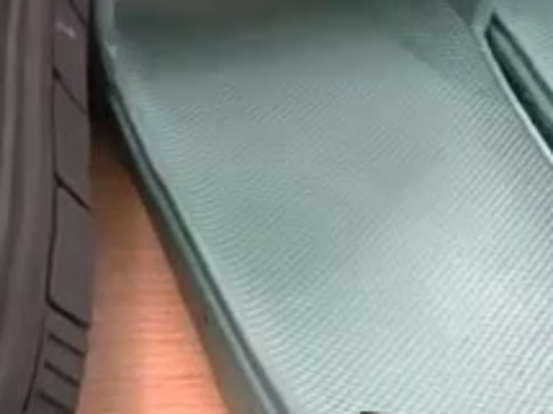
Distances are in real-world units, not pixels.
The spot at pixel (155, 294) lies at a distance from the spot at pixel (191, 142) of about 0.04 meters.
The spot at pixel (477, 302) lies at a distance from the spot at pixel (245, 153) of about 0.06 meters.
The spot at pixel (451, 75) lies at a distance from the spot at pixel (477, 320) of about 0.07 meters.
Measured from the camera, the spot at pixel (191, 142) sits behind the spot at pixel (420, 340) by 0.03 meters.
